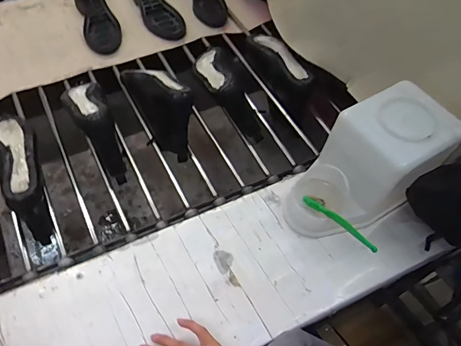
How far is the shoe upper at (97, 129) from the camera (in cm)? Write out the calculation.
Edge pixels: (67, 89), (126, 182)
True span parallel to the image plane: about 20.5 cm
Span in the image = sqrt((126 - 67)^2 + (182 - 89)^2) = 110 px
Focal length: about 370 px
Depth = focal length * true span / span in the image = 370 * 20.5 / 110 = 69.0 cm
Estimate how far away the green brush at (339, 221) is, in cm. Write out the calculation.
Edge pixels: (303, 197), (377, 249)
True span parallel to the image plane: about 13.3 cm
Span in the image = sqrt((377 - 303)^2 + (249 - 197)^2) = 90 px
Depth = focal length * true span / span in the image = 370 * 13.3 / 90 = 54.7 cm
